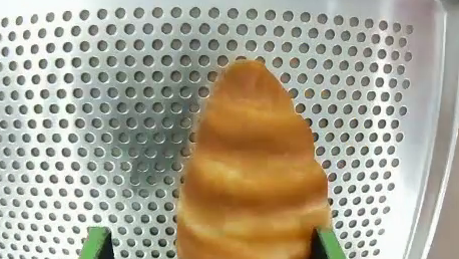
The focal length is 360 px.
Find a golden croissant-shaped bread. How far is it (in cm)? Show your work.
Location: (253, 204)
Opposite edges: (183, 188), (313, 227)
Span in the image = √((313 - 183)² + (227 - 188)²) = 136 px
True span ≈ 5.4 cm
Distance from the camera = focal length × true span / span in the image = 360 × 5.4 / 136 = 14.3 cm
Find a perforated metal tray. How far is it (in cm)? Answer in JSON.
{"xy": [50, 78], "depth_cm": 15.6}
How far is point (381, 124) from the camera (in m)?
0.172
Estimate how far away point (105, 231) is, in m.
0.127
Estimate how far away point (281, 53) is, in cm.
15.8
